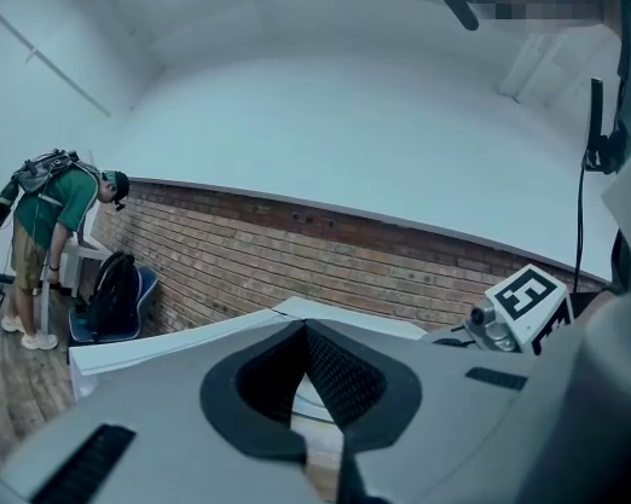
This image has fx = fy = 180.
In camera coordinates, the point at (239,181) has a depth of 34.6 inches.
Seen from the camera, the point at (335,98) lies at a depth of 36.1 inches.
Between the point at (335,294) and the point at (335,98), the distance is 45.7 inches.
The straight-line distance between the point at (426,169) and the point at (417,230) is 12.4 inches.
